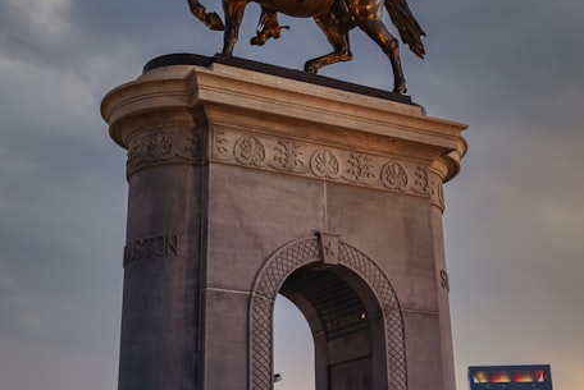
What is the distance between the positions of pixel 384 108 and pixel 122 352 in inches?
274

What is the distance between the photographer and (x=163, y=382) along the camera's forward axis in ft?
51.5

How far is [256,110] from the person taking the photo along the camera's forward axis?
17.0 metres

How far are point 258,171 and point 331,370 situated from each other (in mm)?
4748

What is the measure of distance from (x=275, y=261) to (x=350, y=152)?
2.88 meters

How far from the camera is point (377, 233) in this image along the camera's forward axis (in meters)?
18.1

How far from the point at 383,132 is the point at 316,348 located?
190 inches

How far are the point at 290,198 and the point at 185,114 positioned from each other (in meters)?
2.50

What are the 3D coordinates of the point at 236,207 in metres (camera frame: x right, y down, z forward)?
(-1.00, 0.22, 16.72)

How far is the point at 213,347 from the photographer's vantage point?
52.0 feet

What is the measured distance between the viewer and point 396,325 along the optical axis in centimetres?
1771

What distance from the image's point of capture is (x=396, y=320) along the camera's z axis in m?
17.7

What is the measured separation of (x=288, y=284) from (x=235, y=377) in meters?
3.73

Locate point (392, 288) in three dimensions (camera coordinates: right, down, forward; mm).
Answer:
(1906, 1764, 17896)

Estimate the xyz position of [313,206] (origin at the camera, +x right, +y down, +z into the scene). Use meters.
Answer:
(0.39, 0.21, 17.54)

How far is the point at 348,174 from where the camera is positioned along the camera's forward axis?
18.1 metres

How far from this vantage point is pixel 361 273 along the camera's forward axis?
695 inches

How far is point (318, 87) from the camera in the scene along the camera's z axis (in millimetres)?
17948
